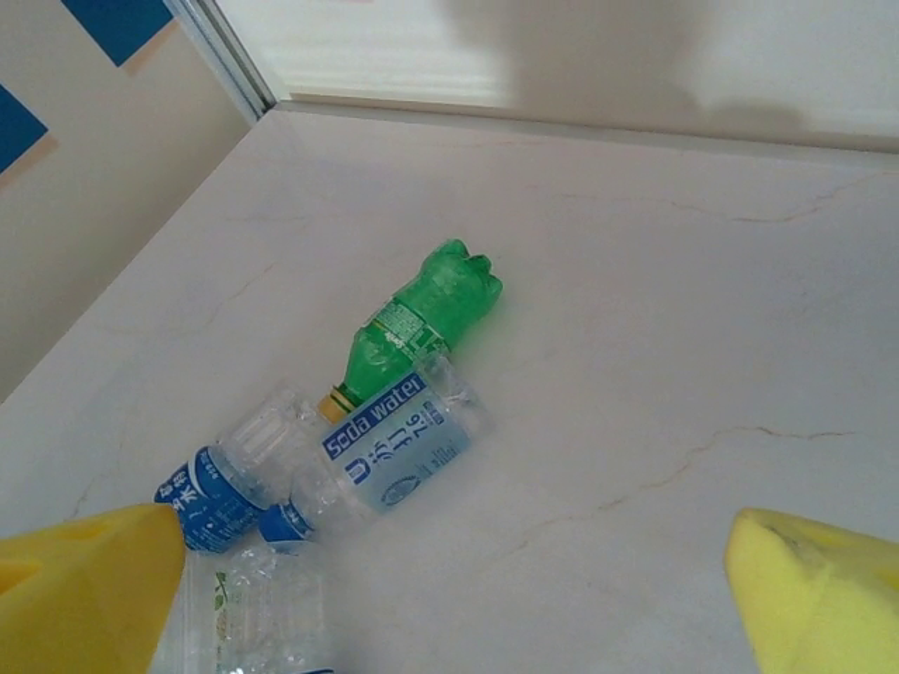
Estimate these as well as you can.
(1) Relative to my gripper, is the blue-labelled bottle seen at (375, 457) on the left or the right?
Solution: left
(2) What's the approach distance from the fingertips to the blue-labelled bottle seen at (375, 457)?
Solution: 19.7 cm
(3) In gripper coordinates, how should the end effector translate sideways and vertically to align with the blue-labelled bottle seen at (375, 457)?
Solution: left 4.6 cm / down 14.3 cm
